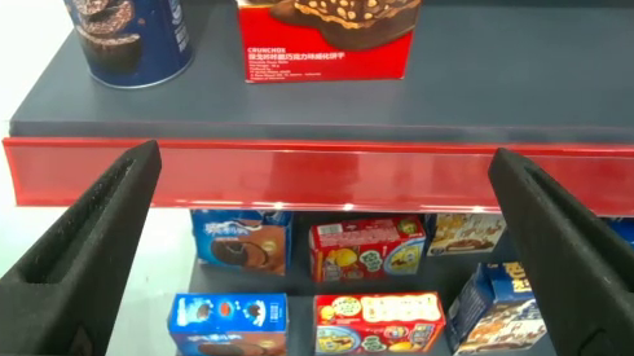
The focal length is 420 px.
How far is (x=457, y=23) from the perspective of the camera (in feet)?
1.000

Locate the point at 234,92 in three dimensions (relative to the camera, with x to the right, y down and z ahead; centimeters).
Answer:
(-4.8, -5.0, 24.8)

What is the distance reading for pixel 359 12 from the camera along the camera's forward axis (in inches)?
8.86

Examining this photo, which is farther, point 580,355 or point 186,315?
point 186,315

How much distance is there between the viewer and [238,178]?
23.5cm

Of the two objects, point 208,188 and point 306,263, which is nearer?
point 208,188

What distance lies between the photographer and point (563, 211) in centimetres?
10.6

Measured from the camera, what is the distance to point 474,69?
0.270 meters

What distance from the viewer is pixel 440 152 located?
0.757 ft

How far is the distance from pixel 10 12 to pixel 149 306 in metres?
1.920

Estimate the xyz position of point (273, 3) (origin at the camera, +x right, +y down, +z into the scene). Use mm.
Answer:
(-22, -90, 218)

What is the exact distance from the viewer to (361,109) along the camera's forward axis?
0.794 feet

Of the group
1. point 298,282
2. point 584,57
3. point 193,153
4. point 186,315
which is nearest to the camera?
point 193,153

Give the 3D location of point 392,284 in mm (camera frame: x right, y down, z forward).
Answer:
(108, 152, 614)

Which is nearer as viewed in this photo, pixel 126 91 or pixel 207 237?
pixel 126 91

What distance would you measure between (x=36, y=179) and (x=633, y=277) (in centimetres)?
26.5

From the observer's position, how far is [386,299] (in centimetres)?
51.2

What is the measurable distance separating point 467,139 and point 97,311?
0.205 meters

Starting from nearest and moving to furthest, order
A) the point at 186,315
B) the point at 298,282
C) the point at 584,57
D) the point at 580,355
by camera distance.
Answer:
the point at 580,355 → the point at 584,57 → the point at 186,315 → the point at 298,282

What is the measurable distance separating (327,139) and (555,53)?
16.7 cm

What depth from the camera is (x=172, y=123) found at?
0.230m

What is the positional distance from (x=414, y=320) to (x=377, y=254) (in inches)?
4.26

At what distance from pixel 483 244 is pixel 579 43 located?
1.309 feet
